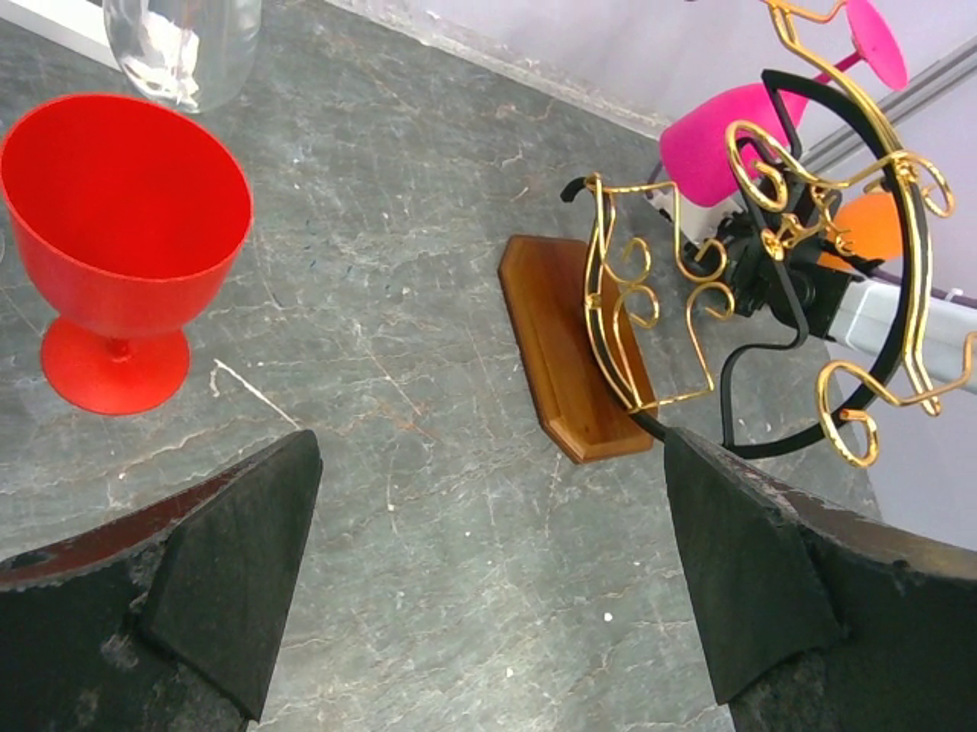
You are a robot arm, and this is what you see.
* **end effector lateral offset to the red goblet near [130, 202] (cm):** 16.9 to the left
* **sensor-to-red goblet near [130, 202] distance (cm):** 27.6
